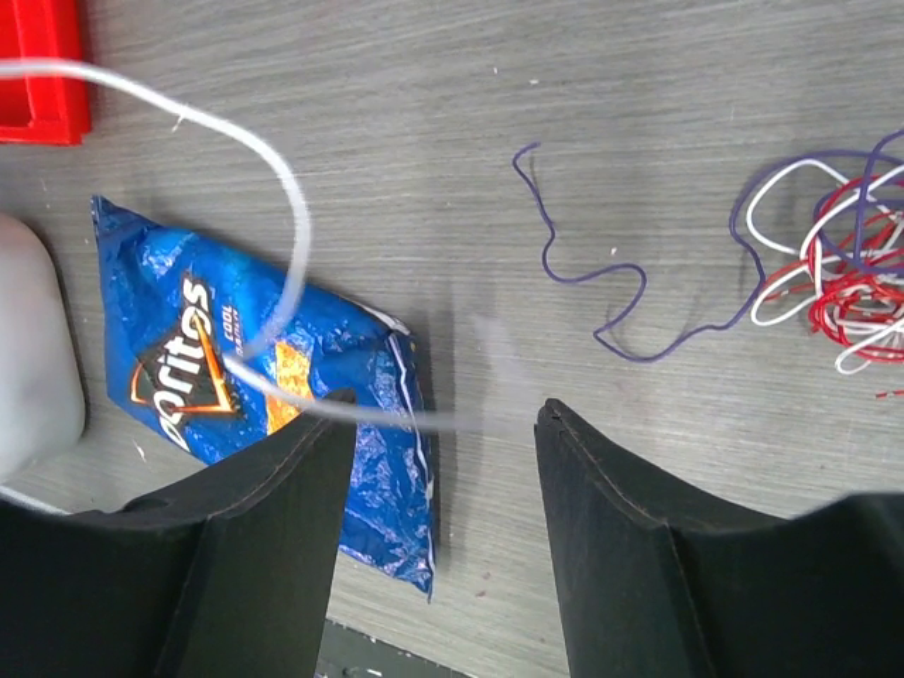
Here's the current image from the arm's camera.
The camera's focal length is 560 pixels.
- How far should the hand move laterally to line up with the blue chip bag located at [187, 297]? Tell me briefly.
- Estimate: 18.3 cm left.
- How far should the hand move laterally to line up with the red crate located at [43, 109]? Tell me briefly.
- Estimate: 28.5 cm left.
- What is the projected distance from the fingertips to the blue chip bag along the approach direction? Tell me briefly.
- Looks like 18.3 cm.
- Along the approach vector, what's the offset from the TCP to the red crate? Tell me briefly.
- 28.4 cm from the fingertips.
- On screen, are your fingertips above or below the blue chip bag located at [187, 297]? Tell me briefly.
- The fingertips appear below the blue chip bag located at [187, 297] in the picture.
